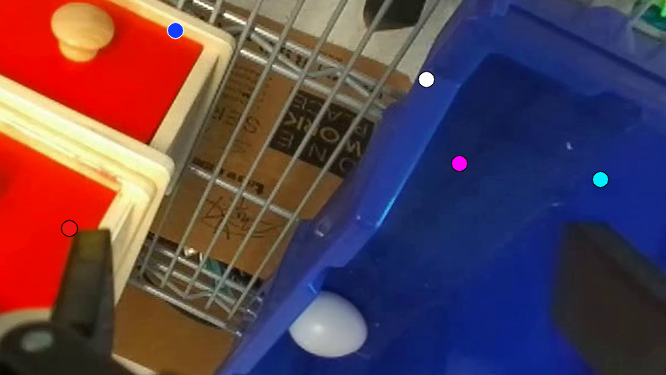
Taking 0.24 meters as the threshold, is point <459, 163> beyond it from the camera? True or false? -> true
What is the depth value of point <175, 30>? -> 0.448 meters
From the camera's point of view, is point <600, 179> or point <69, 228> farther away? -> point <600, 179>
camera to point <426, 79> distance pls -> 0.344 meters
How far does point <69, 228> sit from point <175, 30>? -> 0.142 meters
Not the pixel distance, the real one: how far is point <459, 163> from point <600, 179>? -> 0.073 meters
